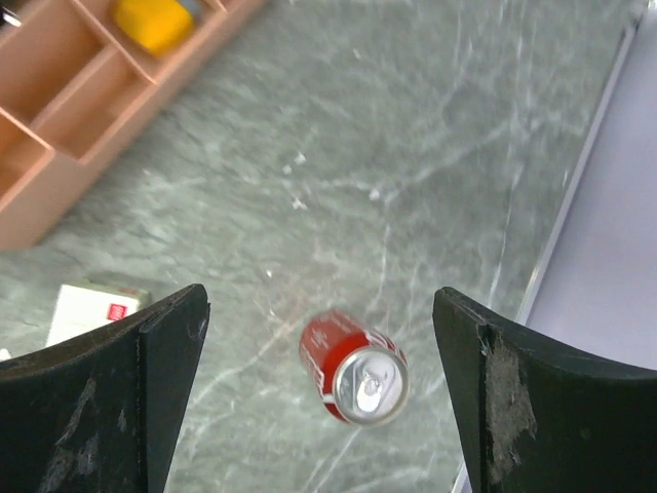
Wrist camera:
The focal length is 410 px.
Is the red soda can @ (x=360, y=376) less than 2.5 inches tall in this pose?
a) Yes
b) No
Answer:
b) No
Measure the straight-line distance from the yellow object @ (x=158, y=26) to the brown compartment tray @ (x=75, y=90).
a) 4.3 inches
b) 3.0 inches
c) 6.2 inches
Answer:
b) 3.0 inches
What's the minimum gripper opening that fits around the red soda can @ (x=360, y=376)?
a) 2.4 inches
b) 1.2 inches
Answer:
a) 2.4 inches
